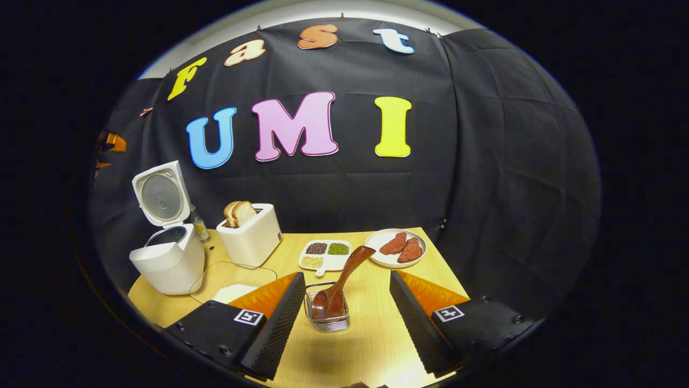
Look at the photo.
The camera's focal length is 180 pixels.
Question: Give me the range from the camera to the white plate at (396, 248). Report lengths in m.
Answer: Approx. 0.491 m.

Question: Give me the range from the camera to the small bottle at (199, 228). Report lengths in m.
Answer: Approx. 0.519 m.

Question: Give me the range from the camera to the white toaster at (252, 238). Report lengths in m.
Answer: Approx. 0.437 m.

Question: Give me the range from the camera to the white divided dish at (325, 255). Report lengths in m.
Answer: Approx. 0.499 m.

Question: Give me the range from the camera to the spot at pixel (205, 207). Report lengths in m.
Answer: Approx. 0.667 m.

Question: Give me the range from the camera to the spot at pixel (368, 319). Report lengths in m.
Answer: Approx. 0.270 m.

